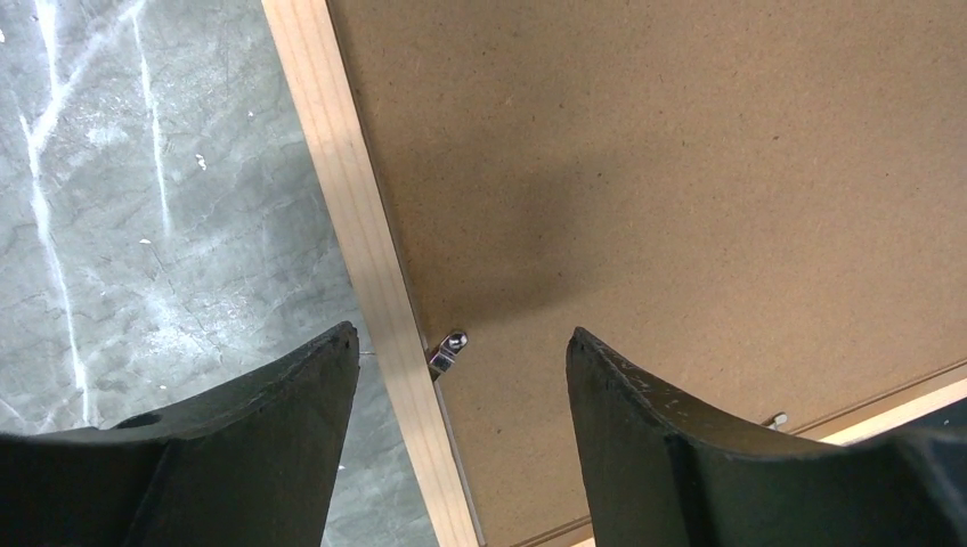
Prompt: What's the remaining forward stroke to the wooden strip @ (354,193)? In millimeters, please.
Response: Approx. 26 millimeters

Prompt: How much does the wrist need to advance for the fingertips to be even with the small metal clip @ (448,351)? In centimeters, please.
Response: Approx. 0.8 centimeters

